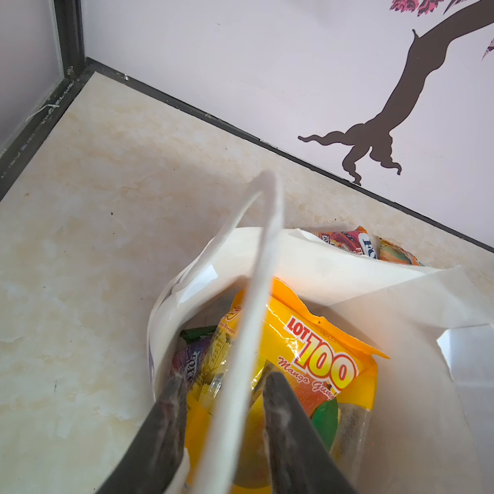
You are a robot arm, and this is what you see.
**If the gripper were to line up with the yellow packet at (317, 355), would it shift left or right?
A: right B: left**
A

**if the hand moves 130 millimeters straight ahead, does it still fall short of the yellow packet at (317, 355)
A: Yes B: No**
B

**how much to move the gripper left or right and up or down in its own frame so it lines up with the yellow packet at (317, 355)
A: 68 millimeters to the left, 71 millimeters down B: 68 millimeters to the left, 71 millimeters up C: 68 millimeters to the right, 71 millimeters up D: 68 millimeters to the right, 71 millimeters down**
D

